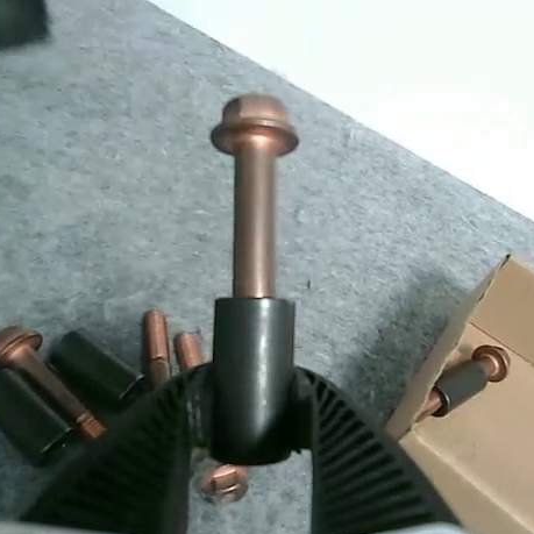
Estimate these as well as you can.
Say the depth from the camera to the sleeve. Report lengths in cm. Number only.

11.3

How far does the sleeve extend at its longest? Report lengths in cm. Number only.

3.5

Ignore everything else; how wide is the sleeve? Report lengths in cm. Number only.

1.7

